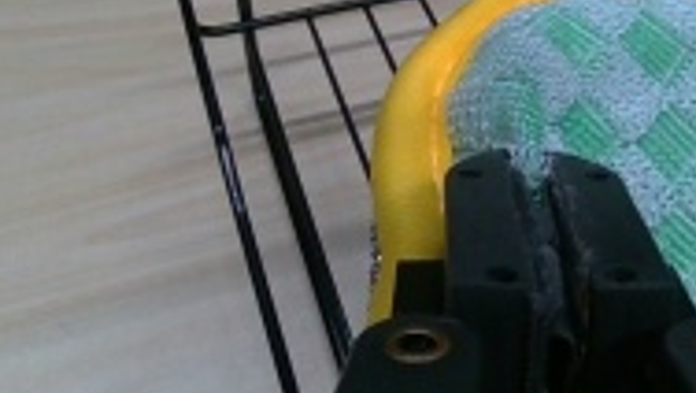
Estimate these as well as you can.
between the point at (642, 105) and the point at (186, 146) which is further from camera
the point at (186, 146)
Where along the depth axis is the point at (83, 127), counting from the camera?
25.8 cm
What's the length of the vector from the point at (320, 261) to the point at (349, 261)?
0.8 cm
What's the distance from my viewpoint to the point at (231, 9)?
28.8 cm
